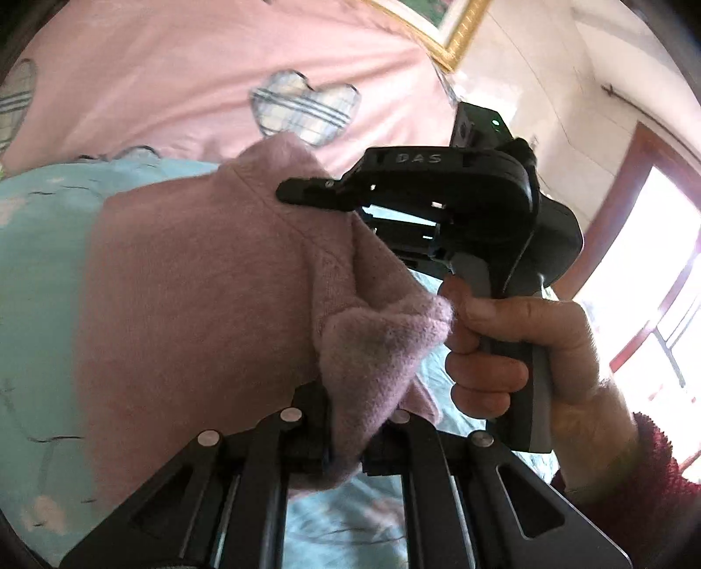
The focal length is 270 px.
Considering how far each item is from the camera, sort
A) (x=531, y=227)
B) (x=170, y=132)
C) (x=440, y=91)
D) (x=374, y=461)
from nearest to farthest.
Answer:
1. (x=374, y=461)
2. (x=531, y=227)
3. (x=170, y=132)
4. (x=440, y=91)

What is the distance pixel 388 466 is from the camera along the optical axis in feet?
0.22

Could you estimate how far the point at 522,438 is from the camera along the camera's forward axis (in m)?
0.08

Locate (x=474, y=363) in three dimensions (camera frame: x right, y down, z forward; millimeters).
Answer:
(57, 32, 107)

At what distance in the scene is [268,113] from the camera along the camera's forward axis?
1.128ft

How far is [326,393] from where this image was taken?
8.6 cm

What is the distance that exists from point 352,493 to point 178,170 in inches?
15.95

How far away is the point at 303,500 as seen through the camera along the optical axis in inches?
5.27

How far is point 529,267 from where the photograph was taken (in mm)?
106

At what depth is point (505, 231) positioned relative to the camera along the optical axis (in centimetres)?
9.8

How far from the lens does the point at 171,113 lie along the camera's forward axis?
257mm

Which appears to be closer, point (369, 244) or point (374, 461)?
point (374, 461)

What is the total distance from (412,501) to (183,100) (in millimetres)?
448

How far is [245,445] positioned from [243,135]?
0.42 meters

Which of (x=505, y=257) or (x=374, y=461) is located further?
(x=505, y=257)

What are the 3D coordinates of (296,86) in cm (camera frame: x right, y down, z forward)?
(-7.9, -32.5, 33.2)

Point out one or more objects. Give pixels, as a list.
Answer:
- bright window (649,272)
- teal bed sheet (35,272)
- small mauve knitted garment (197,285)

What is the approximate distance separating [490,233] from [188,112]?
0.41 m
